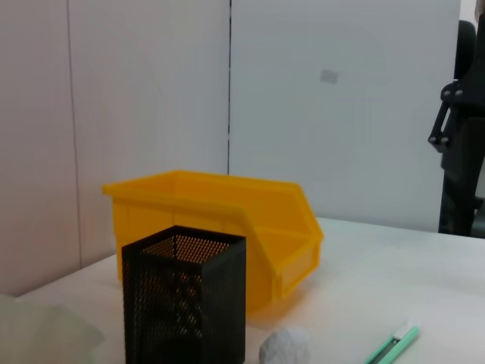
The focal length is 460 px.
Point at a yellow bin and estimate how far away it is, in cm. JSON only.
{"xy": [270, 212], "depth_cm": 55.6}
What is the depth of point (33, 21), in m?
0.50
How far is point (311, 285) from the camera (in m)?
0.55
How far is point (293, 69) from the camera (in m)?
0.85
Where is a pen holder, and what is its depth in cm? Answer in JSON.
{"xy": [184, 273], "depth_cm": 31.7}
